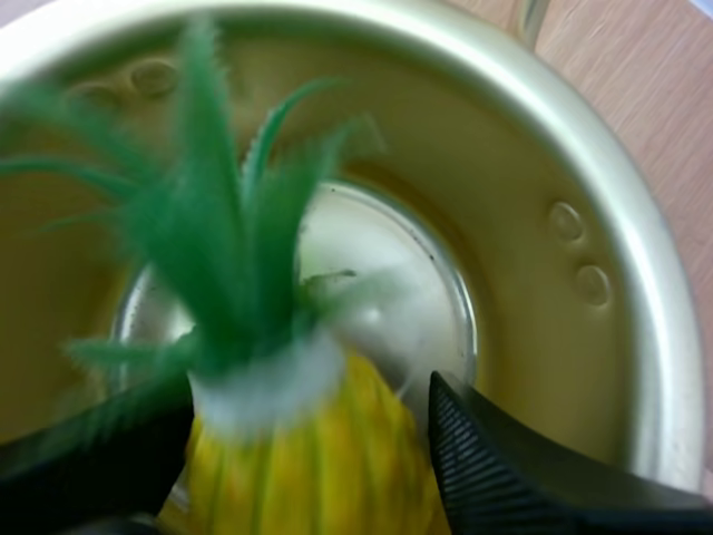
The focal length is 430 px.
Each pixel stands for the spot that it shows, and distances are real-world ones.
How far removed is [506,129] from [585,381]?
59 mm

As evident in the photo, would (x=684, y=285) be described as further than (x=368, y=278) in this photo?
No

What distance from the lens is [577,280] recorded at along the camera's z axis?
0.318 ft

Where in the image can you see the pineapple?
(312, 456)

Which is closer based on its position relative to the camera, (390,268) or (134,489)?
(134,489)

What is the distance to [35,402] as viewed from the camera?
117 mm

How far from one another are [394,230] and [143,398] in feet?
0.295

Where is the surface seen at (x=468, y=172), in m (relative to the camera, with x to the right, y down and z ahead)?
(0.028, -0.026, 0.112)

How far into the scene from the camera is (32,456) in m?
0.066

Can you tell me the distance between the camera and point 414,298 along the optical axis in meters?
0.146

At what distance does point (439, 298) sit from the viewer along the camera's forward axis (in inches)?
5.71

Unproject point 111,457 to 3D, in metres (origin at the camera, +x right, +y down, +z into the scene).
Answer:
(-0.045, 0.034, 0.078)

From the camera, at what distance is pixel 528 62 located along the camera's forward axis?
83mm

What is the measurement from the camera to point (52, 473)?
0.065 m

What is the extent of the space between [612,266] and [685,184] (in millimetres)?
108

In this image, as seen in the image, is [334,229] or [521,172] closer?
[521,172]

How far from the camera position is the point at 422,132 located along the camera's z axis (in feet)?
0.359

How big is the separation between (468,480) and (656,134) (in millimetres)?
152
